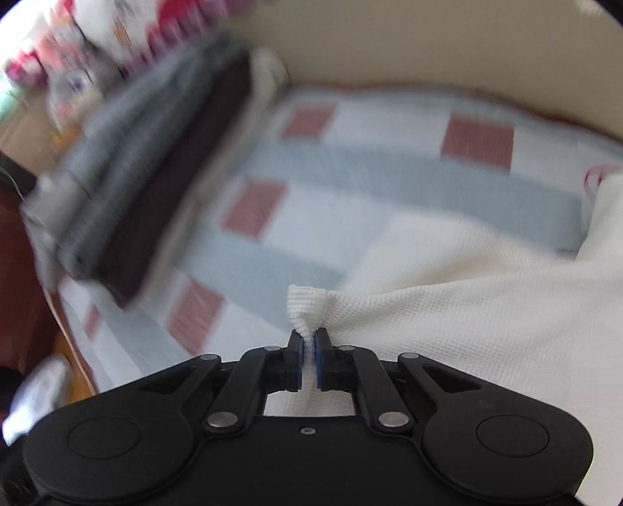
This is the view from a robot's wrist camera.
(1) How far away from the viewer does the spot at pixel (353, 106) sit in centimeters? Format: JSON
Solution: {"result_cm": 30.8}
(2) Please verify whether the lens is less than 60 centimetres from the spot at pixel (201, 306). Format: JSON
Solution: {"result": true}
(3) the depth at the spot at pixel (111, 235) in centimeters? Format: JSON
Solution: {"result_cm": 24.0}
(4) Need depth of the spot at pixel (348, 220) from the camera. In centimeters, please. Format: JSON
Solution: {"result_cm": 25.1}
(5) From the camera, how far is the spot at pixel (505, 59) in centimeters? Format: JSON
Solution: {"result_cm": 17.4}
